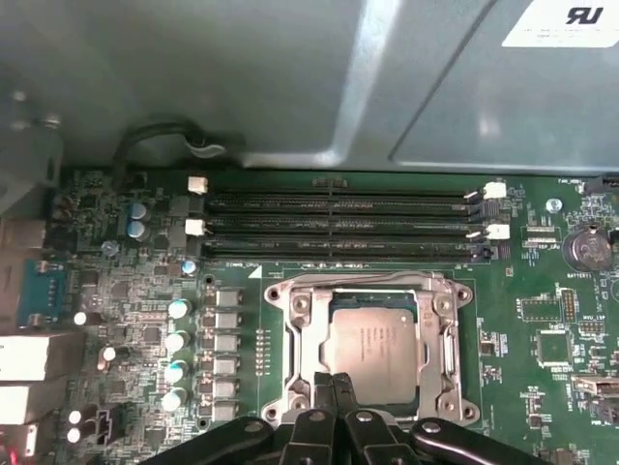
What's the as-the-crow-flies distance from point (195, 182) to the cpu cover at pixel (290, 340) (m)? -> 0.086 meters
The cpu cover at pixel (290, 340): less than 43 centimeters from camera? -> Yes
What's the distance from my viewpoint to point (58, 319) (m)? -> 0.182 meters
